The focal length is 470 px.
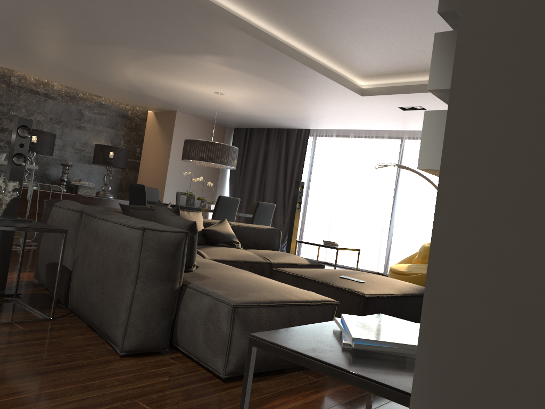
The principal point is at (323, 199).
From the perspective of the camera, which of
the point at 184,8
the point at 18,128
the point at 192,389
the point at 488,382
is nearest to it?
the point at 488,382

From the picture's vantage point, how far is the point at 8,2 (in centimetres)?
453

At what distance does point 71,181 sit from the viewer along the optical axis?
8085 millimetres

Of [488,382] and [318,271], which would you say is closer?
[488,382]

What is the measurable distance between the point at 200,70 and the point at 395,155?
385cm

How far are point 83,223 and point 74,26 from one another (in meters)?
2.94

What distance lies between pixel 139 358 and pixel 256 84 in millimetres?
4515

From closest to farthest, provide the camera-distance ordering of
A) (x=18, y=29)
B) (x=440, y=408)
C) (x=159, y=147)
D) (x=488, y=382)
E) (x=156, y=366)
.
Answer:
1. (x=488, y=382)
2. (x=440, y=408)
3. (x=156, y=366)
4. (x=18, y=29)
5. (x=159, y=147)

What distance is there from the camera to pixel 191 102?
7970 millimetres

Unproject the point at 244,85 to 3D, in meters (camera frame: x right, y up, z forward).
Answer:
(-1.09, 1.56, 6.39)

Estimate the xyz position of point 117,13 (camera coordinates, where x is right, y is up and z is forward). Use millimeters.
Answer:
(-1948, 1761, 4428)

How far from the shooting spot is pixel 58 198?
25.0 ft

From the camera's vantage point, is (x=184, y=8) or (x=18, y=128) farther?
(x=184, y=8)

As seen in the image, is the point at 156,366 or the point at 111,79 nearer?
the point at 156,366

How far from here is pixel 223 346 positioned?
7.42 feet

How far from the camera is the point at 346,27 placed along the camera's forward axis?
4.47m

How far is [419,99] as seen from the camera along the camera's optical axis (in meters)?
5.91

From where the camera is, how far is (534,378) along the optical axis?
0.49 m

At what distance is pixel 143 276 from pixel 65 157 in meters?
7.04

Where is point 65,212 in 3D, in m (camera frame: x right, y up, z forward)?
(-1.92, -0.09, 3.47)

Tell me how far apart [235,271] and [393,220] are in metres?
5.51

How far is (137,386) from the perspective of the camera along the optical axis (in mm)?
2073

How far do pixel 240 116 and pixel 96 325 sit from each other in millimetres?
6383
